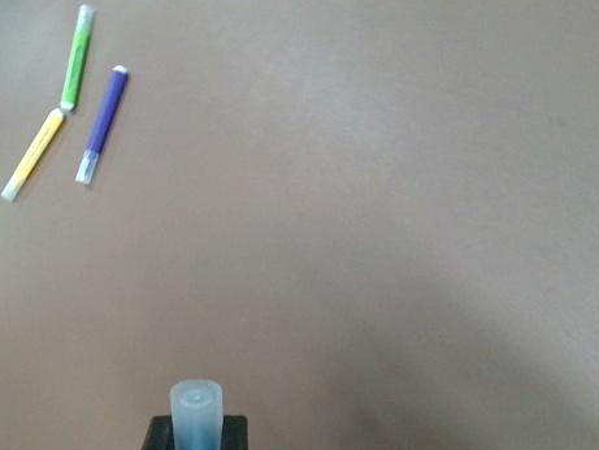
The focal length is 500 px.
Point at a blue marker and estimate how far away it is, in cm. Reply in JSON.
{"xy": [117, 82], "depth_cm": 54.5}
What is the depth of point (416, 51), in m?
0.359
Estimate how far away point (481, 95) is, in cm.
32.6
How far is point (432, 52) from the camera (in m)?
0.352
